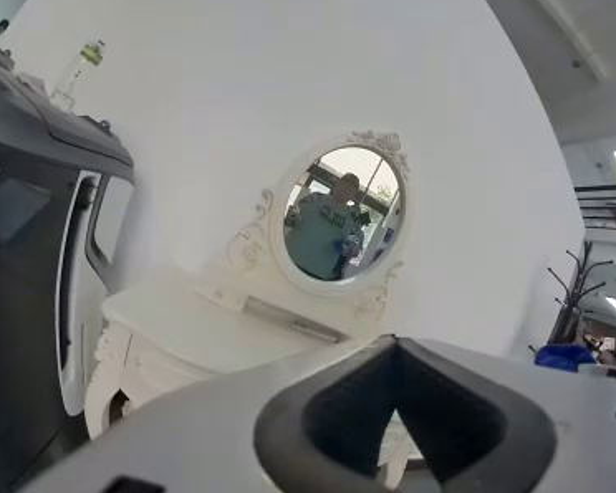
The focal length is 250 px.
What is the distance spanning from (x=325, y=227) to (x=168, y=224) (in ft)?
1.973

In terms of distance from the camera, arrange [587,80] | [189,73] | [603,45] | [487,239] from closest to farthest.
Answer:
[189,73]
[487,239]
[603,45]
[587,80]

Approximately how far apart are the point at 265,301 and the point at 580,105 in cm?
586.7

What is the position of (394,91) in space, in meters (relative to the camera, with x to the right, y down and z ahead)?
(0.344, -0.681, 0.922)

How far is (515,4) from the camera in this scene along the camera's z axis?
2.151 m

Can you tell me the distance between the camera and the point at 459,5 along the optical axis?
86.8 centimetres

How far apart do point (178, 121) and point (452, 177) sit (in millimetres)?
1189

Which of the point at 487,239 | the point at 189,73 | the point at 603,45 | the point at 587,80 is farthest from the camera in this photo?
the point at 587,80

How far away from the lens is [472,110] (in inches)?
37.78

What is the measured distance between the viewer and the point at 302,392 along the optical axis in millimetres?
75

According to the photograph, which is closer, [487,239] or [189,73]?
[189,73]

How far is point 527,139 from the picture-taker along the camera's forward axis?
39.84 inches

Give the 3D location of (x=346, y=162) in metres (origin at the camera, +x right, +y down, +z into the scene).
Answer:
(0.147, -0.340, 0.981)

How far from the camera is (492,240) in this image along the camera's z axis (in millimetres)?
1057

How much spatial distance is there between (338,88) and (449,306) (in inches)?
44.47

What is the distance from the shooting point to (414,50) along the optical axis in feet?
2.950

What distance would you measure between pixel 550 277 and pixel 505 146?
3.188 feet

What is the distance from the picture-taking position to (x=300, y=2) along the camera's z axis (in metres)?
0.846

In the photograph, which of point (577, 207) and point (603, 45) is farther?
point (603, 45)

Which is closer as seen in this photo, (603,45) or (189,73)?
(189,73)

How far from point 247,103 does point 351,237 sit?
26.59 inches

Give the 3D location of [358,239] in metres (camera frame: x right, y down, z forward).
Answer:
(0.206, -0.029, 1.033)

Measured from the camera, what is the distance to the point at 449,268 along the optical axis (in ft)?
3.432
